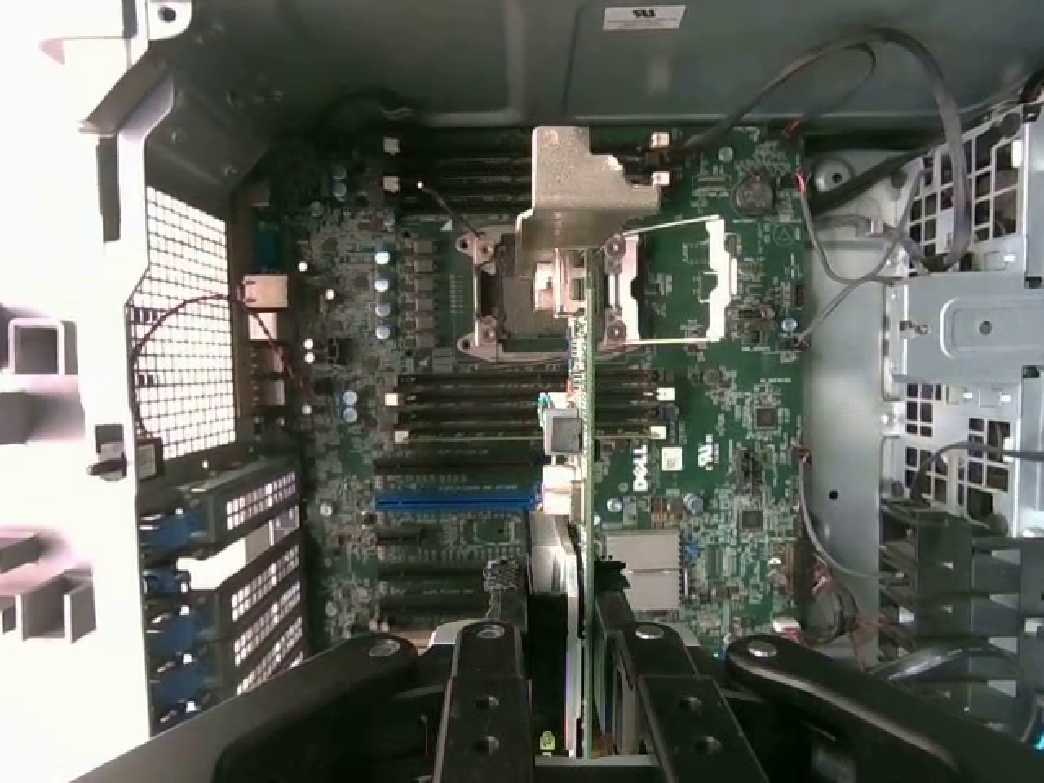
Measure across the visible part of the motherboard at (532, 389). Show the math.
Real span ≈ 27.8 cm
Edges: (307, 389), (800, 389)
Span in the image = 800 − 307 = 493 px
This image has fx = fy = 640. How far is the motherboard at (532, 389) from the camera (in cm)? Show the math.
Distance from the camera = focal length × real span / span in the image = 640 × 27.8 / 493 = 36.1 cm
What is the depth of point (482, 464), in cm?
35.9
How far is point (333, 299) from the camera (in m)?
0.36
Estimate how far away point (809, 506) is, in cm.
37.9
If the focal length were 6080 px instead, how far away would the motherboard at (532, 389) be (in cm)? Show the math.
Distance from the camera = focal length × real span / span in the image = 6080 × 27.8 / 493 = 342.8 cm
